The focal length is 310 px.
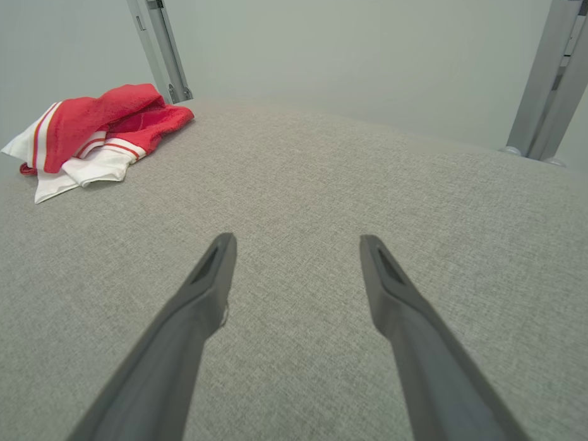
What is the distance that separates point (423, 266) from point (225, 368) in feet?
0.412

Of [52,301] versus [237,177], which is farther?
[237,177]

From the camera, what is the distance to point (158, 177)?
12.06 inches

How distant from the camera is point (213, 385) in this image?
0.151 m

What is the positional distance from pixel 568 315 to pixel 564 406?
0.049m

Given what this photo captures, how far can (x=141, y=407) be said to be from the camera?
55mm

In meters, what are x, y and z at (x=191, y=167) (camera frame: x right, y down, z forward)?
(-0.104, -0.054, 0.314)

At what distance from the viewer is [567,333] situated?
0.489ft

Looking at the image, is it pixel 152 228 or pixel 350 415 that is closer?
pixel 350 415

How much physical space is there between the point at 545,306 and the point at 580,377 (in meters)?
0.036

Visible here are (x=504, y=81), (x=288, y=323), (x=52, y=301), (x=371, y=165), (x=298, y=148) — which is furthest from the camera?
(x=504, y=81)

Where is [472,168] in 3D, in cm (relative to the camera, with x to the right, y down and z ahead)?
(15.6, -4.6, 27.4)

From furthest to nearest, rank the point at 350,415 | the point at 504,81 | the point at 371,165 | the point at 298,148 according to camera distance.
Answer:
the point at 504,81 > the point at 298,148 > the point at 371,165 > the point at 350,415

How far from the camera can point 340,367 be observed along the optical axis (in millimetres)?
150

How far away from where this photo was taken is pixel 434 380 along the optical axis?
62 millimetres

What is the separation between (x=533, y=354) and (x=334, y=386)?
93 mm

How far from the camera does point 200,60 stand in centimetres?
90.6

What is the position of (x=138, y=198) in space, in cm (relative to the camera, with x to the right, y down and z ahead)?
(-14.5, -2.1, 28.4)

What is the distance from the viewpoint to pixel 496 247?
0.636ft

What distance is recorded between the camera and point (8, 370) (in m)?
0.177

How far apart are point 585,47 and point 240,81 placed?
0.719m

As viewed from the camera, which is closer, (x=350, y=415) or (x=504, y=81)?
(x=350, y=415)

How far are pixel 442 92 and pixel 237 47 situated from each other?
521 millimetres
